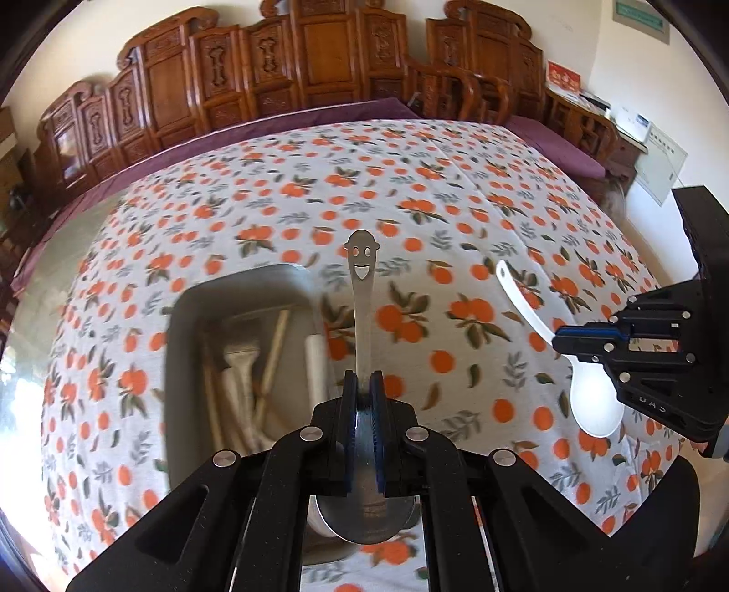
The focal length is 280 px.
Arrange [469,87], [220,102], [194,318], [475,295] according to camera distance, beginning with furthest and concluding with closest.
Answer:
[220,102] > [469,87] > [475,295] > [194,318]

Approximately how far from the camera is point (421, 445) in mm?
67

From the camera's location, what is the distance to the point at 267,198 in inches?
14.09

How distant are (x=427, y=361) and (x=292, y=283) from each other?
0.13 m

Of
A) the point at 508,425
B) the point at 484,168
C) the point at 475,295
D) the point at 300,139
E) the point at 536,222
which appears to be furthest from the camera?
the point at 300,139

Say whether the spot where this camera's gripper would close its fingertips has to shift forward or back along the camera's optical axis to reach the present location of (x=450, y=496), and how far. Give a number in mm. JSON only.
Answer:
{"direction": "back", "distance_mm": 82}

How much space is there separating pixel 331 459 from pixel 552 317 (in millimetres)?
277

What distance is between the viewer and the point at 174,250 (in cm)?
30.7

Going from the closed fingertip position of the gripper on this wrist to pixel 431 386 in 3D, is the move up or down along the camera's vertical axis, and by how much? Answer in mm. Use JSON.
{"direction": "down", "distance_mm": 26}

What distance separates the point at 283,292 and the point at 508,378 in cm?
21.0

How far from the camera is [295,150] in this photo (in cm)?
44.8

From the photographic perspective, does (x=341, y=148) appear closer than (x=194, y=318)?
No

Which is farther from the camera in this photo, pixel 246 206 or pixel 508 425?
pixel 246 206

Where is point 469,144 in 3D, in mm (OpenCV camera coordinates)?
(217, -343, 479)

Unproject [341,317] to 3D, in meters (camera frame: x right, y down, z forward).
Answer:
(-0.021, 0.007, 0.249)

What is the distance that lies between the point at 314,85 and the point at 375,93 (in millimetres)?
267

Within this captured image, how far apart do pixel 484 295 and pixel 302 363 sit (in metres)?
0.18

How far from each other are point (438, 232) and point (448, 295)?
3.59 inches

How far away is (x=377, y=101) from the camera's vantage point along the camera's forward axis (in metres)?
0.95

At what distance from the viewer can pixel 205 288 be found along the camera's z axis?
0.21m

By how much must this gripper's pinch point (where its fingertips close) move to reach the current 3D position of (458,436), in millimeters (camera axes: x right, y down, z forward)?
(72, 62, 59)

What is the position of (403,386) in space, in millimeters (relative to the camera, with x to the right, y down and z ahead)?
(31, 61, 214)

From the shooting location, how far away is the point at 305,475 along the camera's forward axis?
0.06 m

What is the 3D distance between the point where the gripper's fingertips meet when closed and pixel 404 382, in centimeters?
9.4

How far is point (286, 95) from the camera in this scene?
888 mm

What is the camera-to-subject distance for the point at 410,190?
362mm

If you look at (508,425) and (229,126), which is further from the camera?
(229,126)
